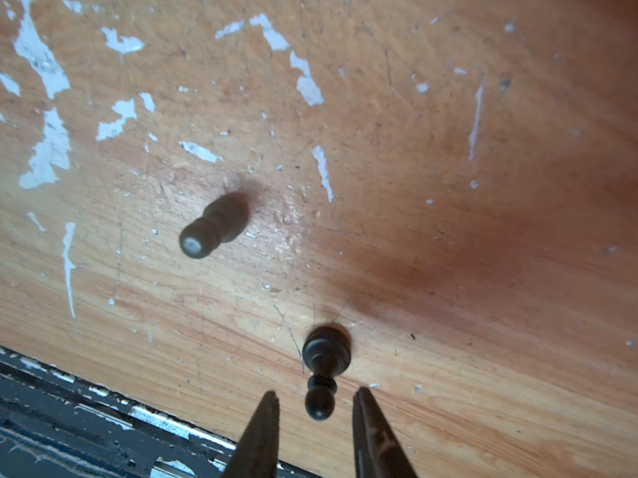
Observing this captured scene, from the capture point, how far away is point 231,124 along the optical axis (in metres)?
0.10

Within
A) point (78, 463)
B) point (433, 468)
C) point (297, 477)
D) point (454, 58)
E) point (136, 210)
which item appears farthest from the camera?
point (78, 463)

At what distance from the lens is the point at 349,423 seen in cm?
14.8

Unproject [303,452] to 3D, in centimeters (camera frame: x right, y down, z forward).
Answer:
(-0.8, 10.9, 16.1)

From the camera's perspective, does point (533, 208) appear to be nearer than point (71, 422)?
Yes

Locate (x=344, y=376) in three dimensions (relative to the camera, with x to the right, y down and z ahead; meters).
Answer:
(0.012, 0.060, 0.138)

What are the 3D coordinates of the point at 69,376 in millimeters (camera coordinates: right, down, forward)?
(-145, 75, 170)

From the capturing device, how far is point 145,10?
9.6 centimetres

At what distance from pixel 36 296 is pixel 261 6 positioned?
0.16 metres

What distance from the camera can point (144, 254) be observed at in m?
0.13

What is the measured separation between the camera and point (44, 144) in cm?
11.7

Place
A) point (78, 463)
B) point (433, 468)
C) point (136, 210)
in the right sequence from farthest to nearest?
point (78, 463)
point (433, 468)
point (136, 210)

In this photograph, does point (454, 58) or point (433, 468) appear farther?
point (433, 468)

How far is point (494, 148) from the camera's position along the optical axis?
0.10 meters

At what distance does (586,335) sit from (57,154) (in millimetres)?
220

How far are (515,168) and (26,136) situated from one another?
0.18 m

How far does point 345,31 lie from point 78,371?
7.97 inches

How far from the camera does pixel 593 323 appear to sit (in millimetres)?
113

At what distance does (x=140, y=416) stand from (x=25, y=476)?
0.12m

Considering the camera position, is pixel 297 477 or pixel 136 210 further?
pixel 297 477

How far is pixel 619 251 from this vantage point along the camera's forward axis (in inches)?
4.04

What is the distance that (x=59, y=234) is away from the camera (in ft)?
0.43

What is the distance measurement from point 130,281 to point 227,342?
51mm
